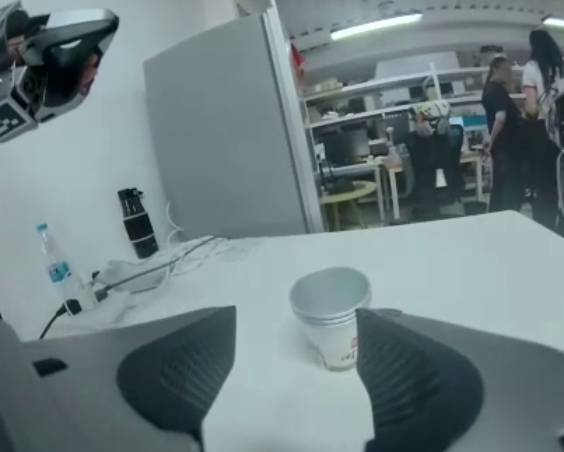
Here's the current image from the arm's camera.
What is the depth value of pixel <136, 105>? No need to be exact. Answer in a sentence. The depth is 73 centimetres.
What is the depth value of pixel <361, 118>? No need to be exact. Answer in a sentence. The depth is 272 centimetres.
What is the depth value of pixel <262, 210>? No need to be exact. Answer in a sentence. The depth is 72 centimetres.
